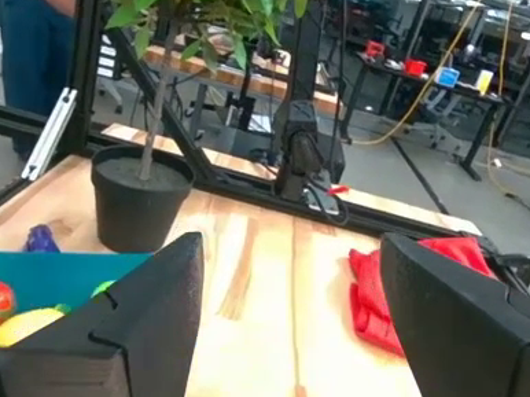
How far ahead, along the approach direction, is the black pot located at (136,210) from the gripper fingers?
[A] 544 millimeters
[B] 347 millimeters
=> [B]
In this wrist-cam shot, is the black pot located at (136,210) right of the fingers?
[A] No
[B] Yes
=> [A]
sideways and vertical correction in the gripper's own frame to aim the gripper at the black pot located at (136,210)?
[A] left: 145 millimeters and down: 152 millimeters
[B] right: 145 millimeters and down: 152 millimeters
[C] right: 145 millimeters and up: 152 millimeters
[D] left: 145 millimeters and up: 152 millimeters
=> [A]
